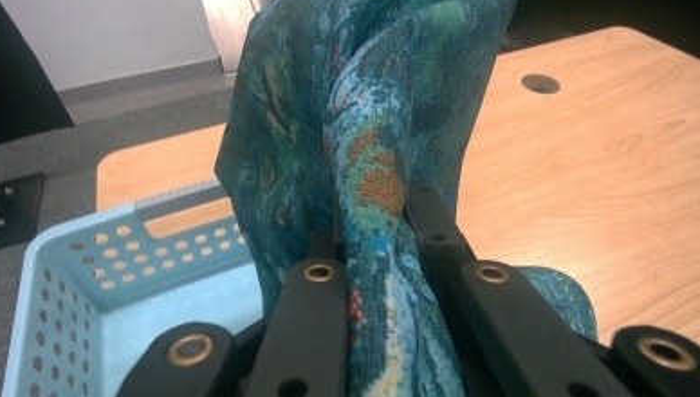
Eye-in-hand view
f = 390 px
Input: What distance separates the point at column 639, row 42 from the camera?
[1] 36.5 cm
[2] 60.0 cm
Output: [2]
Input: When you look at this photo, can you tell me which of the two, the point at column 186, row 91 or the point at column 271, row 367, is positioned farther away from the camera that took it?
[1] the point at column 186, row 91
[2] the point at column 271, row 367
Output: [1]
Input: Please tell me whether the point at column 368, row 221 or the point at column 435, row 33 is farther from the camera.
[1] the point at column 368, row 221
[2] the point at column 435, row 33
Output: [2]
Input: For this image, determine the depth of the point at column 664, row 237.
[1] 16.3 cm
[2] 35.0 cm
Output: [2]
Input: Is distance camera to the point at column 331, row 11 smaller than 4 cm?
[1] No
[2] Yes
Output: [1]
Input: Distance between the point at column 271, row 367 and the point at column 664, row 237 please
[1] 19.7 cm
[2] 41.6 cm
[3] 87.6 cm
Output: [2]
